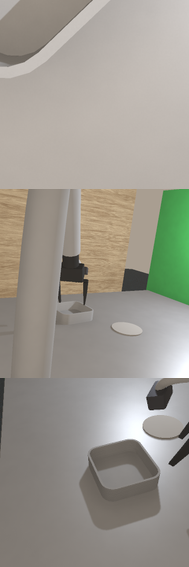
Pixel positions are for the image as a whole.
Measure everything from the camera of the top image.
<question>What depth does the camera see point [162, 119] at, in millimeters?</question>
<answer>174 mm</answer>
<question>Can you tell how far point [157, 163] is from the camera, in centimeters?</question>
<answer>18.0 cm</answer>
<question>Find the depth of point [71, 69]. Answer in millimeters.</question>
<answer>166 mm</answer>
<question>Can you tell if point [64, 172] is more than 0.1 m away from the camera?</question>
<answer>Yes</answer>
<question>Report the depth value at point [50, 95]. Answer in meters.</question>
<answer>0.169 m</answer>
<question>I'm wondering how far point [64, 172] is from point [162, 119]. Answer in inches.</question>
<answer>2.2 in</answer>
